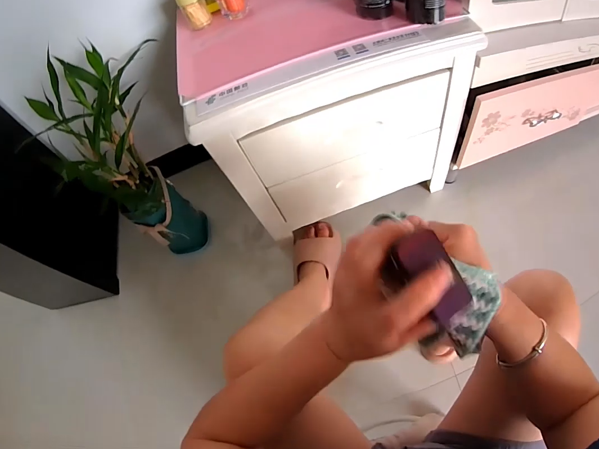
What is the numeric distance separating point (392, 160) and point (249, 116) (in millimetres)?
328

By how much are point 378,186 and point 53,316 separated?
97.1 centimetres

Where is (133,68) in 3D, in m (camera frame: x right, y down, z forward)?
(-0.344, -0.319, 0.601)

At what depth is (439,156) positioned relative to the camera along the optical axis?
677mm

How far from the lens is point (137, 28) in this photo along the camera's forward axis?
0.607 m

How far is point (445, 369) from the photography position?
657mm

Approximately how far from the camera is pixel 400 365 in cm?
66.1

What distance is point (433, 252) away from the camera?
0.197 m

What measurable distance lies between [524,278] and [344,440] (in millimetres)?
301

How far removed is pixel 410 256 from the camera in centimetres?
19.7

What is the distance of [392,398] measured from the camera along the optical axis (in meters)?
0.666

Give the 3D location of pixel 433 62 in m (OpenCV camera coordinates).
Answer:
(0.196, -0.233, 0.435)

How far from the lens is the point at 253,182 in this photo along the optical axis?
1.881ft

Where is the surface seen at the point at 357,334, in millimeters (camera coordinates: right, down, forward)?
(41, 78, 233)

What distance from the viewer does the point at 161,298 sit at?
92.0 cm
